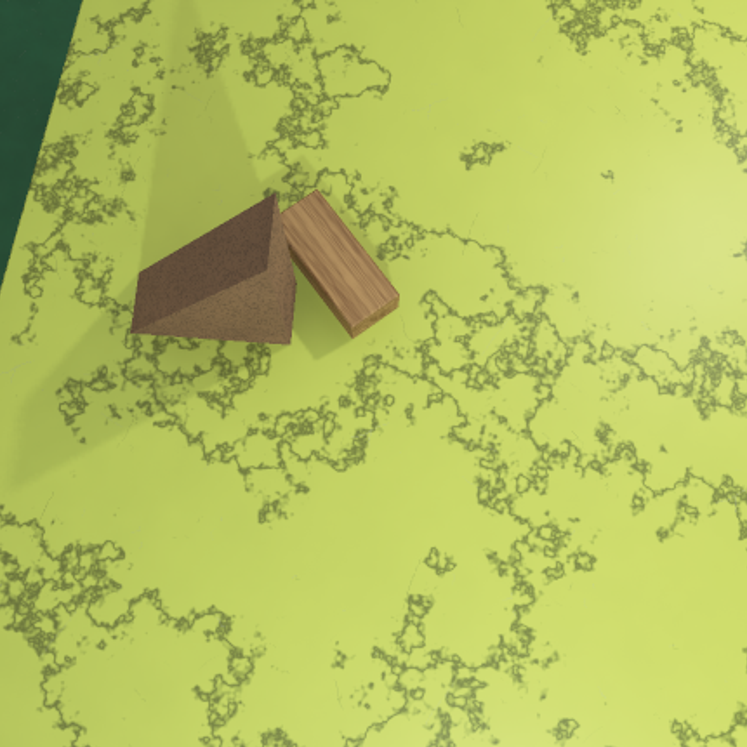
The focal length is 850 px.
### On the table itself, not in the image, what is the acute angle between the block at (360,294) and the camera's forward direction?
approx. 37°

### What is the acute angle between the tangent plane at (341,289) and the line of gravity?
approx. 90°

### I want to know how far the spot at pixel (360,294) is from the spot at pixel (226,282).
approx. 12.4 centimeters

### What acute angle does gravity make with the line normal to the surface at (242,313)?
approx. 90°

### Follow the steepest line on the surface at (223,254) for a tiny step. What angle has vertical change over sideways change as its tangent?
approx. 51°

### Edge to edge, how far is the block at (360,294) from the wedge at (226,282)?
approx. 0.9 centimeters

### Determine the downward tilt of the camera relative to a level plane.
approx. 75°

